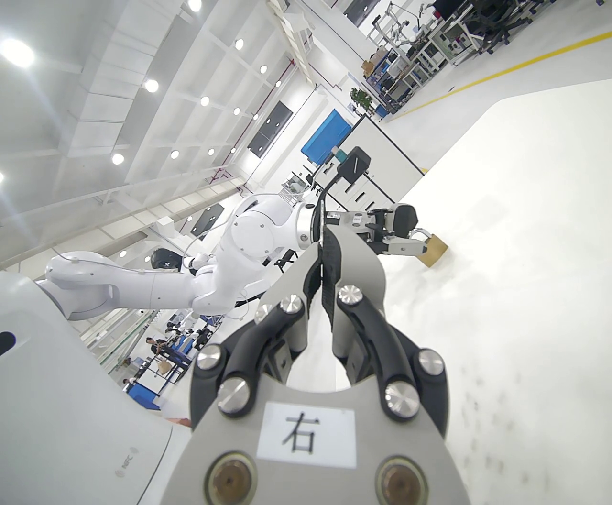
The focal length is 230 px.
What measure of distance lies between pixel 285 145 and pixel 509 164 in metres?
6.154

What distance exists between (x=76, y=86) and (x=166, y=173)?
7.955 feet

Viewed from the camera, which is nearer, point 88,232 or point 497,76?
point 497,76

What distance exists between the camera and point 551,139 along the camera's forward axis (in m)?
0.294

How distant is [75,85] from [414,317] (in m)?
4.505

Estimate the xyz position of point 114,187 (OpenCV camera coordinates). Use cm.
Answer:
(-369.0, -97.0, 405.6)

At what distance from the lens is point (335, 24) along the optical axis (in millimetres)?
4705

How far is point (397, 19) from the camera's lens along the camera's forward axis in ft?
16.482

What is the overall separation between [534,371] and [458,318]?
92 millimetres

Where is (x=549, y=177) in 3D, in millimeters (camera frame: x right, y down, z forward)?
(297, -76, 265)

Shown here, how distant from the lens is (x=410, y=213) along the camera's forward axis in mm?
334

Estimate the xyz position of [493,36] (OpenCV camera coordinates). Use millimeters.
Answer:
(2696, -2980, 3042)

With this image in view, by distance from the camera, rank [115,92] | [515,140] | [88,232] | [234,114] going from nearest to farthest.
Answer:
[515,140] → [115,92] → [88,232] → [234,114]

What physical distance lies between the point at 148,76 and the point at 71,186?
2142 millimetres

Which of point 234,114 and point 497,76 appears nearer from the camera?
point 497,76

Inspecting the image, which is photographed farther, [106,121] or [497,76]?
[106,121]

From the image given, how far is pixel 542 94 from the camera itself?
36.3 centimetres

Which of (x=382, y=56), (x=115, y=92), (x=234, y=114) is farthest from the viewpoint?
(x=234, y=114)

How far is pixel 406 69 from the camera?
16.690 feet

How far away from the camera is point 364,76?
504.7 cm

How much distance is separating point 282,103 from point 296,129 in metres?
0.801

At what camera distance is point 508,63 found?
7.871 feet

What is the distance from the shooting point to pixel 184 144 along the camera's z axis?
16.248 ft
